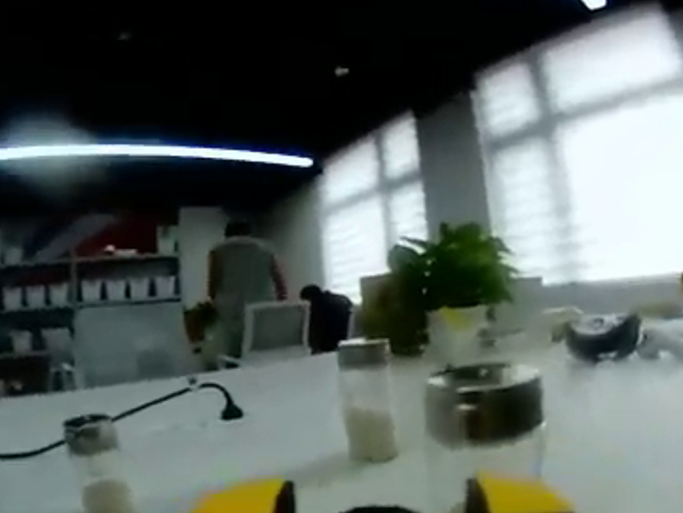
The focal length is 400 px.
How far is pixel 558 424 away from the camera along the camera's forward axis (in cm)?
37.8

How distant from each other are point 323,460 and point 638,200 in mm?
2375

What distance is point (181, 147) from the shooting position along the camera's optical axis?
362.9cm

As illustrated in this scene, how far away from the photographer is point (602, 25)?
1.940m

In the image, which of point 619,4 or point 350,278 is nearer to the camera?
point 619,4

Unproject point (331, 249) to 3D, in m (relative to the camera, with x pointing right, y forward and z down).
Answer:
(-0.120, 4.554, -0.077)

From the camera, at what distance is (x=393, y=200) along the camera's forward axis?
3.714 m

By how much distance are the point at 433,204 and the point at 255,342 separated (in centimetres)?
186.3

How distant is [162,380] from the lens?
3.305ft

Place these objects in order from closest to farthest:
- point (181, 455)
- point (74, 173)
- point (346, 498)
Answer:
point (346, 498) → point (181, 455) → point (74, 173)

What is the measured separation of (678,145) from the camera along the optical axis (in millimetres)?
1616

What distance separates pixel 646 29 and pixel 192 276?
5.399m

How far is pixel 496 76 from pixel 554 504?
3.231 m

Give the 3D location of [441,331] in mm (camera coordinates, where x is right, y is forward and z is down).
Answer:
(250, 964, 187)

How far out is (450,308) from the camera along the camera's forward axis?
1045mm

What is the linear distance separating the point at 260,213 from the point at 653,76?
17.657 ft

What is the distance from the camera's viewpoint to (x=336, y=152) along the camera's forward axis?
4.503m

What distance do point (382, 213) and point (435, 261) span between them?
9.288 feet

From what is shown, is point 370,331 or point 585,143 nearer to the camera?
point 370,331

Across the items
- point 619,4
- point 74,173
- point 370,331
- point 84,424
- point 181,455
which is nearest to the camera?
point 84,424

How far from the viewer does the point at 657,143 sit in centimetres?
173.2

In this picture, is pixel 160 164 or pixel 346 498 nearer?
pixel 346 498

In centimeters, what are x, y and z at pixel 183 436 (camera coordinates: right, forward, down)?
(-22.9, 48.5, 24.2)
